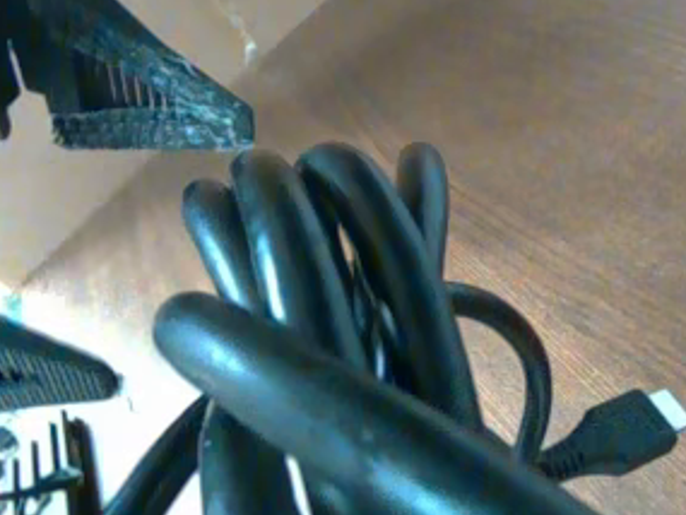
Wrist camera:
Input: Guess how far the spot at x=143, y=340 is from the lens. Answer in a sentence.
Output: It's 69.3 cm away.
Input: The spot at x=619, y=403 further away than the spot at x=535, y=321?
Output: nope
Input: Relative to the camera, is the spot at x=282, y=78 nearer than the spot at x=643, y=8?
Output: nope
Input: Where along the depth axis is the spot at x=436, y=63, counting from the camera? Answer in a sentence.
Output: It's about 67.9 cm away.
